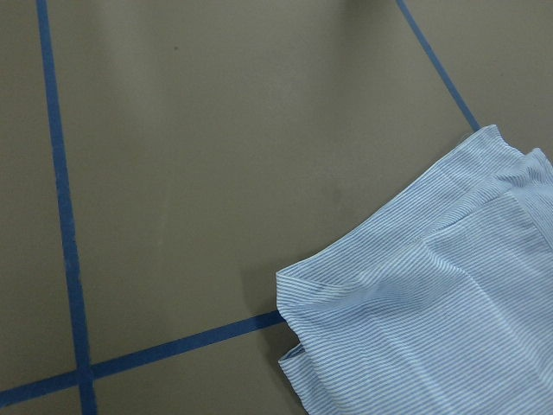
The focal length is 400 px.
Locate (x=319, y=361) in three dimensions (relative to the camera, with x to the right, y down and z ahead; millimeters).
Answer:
(30, 108, 287)

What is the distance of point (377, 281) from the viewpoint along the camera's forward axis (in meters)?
0.308

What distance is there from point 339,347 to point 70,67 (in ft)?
1.133

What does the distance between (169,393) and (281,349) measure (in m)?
0.082

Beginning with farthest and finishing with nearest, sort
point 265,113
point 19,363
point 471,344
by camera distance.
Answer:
point 265,113 > point 471,344 > point 19,363

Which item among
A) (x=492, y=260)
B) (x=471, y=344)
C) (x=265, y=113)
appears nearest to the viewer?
(x=471, y=344)

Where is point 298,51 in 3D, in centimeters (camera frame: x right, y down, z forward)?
(2.3, -16.8, 42.7)

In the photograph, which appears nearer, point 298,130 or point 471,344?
point 471,344

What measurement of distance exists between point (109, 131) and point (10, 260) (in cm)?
13.1

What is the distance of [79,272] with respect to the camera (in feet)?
0.978

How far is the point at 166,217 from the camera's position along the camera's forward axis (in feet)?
1.070

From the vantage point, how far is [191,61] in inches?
15.80

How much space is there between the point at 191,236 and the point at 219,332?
0.078 m

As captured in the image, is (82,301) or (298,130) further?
(298,130)

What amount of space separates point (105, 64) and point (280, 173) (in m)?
0.200

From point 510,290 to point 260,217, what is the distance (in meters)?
0.217

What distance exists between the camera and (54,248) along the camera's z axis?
30.3 cm

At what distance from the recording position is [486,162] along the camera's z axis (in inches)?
15.45

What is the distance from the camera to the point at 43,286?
0.290m

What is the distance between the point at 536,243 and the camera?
0.357m

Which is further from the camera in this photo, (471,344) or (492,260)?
(492,260)

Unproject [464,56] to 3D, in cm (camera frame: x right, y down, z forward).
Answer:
(21.5, -17.6, 46.0)

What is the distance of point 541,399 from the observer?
29.8 cm
